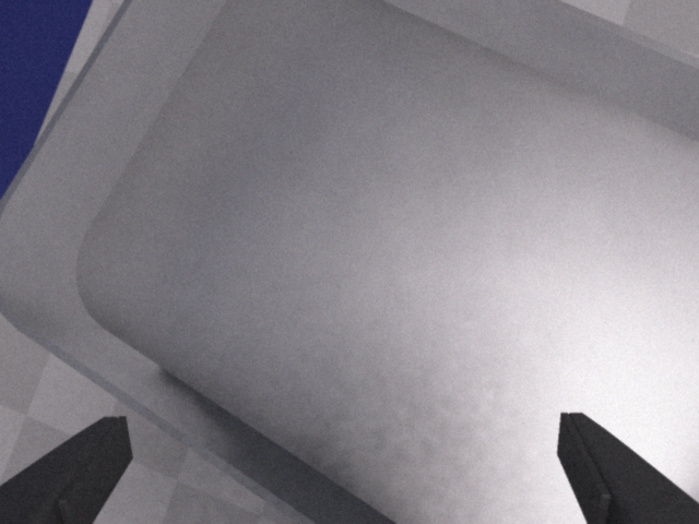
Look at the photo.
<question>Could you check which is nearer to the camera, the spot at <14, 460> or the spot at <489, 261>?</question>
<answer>the spot at <489, 261></answer>
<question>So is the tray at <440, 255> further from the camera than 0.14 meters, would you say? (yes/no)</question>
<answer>yes</answer>
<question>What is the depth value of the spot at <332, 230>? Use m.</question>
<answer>roughly 0.248 meters</answer>
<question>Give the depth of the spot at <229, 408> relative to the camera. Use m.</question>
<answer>roughly 0.246 meters</answer>
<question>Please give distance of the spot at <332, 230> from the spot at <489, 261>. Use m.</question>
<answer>roughly 0.064 meters</answer>
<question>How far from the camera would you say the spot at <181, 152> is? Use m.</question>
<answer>roughly 0.269 meters</answer>
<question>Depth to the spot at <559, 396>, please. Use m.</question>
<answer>roughly 0.219 meters</answer>
